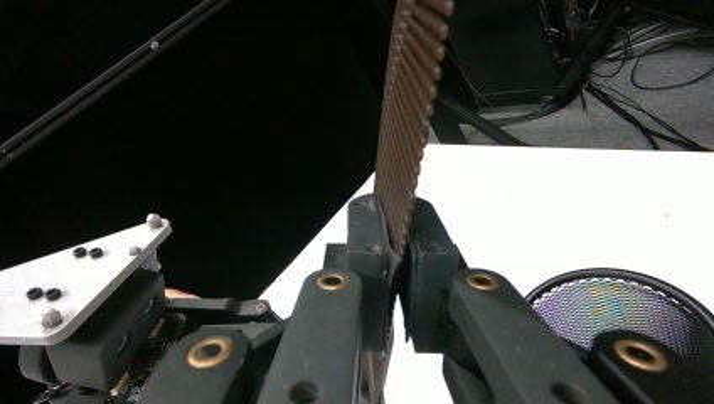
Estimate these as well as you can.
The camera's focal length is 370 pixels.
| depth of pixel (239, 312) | 0.6 feet. |
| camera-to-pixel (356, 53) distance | 4.5 feet. |
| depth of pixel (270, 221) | 4.0 feet. |
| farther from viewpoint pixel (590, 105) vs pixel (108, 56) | Pixel (590, 105). |
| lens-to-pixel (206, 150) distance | 3.5 feet. |
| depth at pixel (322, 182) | 4.4 feet. |
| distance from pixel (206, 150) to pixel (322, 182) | 1.4 feet. |
